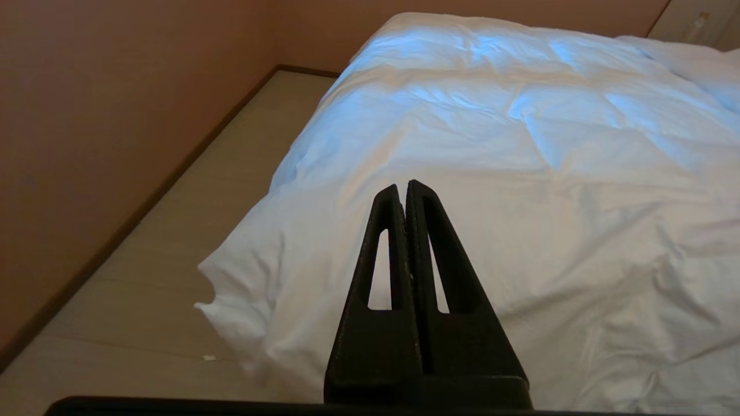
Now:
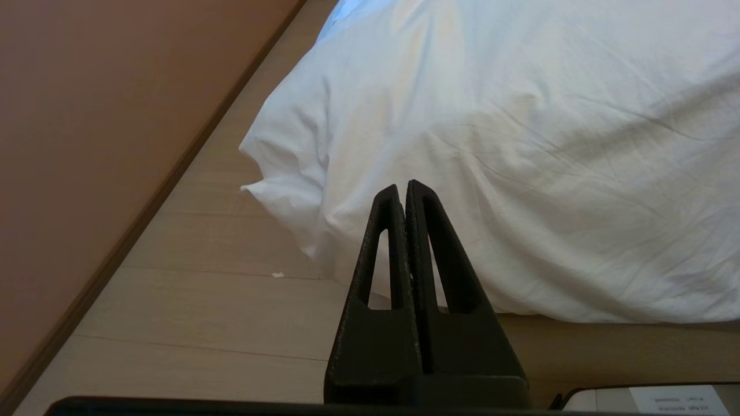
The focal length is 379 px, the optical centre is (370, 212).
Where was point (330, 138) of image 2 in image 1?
[279, 283]
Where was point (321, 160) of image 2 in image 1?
[269, 300]
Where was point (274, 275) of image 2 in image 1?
[205, 357]
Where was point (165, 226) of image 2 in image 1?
[98, 292]
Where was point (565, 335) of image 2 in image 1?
out of view
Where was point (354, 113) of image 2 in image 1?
[300, 269]
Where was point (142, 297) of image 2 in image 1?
[60, 370]
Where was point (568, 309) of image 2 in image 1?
out of view
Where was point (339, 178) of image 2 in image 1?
[282, 320]
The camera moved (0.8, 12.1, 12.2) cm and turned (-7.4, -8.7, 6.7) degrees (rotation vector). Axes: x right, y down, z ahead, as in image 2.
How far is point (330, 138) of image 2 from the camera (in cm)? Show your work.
Match in image 1: (279, 283)
Lens distortion: small
With the camera's turn undone = (279, 283) rotated by (7.4, 8.7, -6.7) degrees = (345, 239)
Shift in y = 239 − 138 = 101 px
Pixels from centre = 239 − 212 = 27 px
Depth = (focal length × move down − pixels from centre × move ahead) ÷ shift = (379 × 12.1 − 27 × 12.2) ÷ 101 = (4585.9 − 329.4) ÷ 101 = 4256.5 ÷ 101 = 42.1 cm
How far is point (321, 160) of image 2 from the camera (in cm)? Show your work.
Match in image 1: (269, 300)
Lens distortion: small
With the camera's turn undone = (269, 300) rotated by (7.4, 8.7, -6.7) degrees = (338, 255)
Shift in y = 255 − 160 = 95 px
Pixels from centre = 255 − 212 = 43 px
Depth = (focal length × move down − pixels from centre × move ahead) ÷ shift = (379 × 12.1 − 43 × 12.2) ÷ 95 = (4585.9 − 524.6) ÷ 95 = 4061.3 ÷ 95 = 42.8 cm
